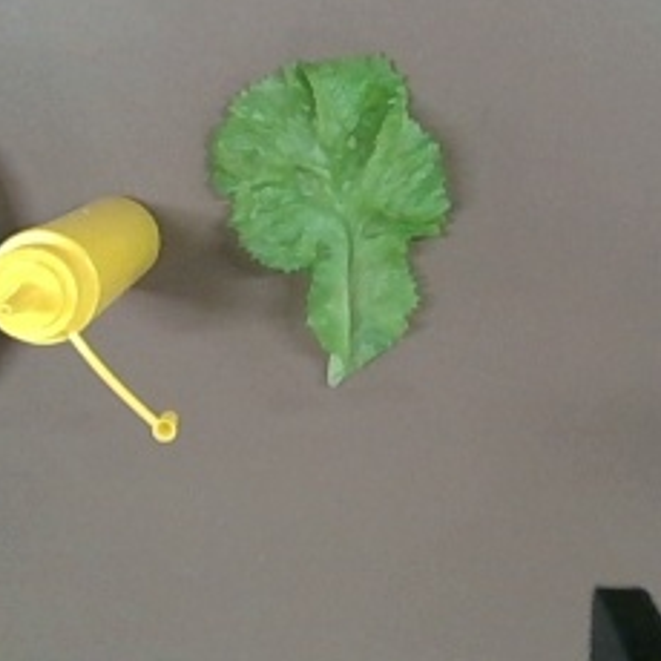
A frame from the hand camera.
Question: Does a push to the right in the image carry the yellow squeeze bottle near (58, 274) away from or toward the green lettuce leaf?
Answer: Toward

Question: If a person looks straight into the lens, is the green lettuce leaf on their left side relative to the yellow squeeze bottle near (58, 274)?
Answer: Yes

